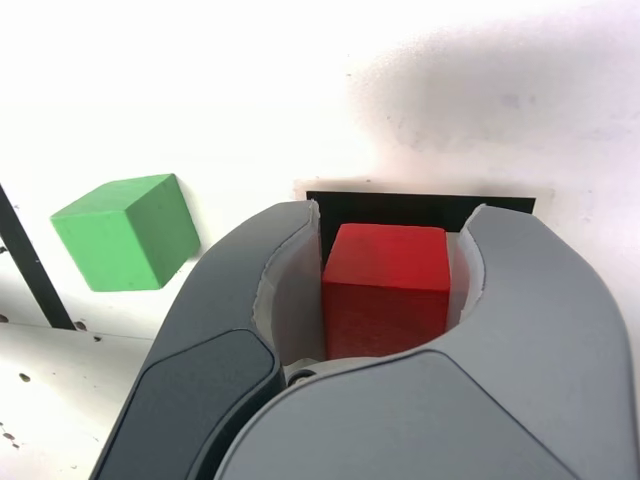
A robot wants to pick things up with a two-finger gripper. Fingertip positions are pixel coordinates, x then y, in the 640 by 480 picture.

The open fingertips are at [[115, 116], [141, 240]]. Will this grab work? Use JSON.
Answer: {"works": false, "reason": "finger_hits_object"}

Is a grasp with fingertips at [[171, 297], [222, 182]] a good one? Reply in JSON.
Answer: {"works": false, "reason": "slips"}

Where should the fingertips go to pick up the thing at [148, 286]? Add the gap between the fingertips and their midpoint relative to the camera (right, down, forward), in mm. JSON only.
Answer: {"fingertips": [[82, 163], [201, 274]], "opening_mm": 76, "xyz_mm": [-84, -9, 191]}

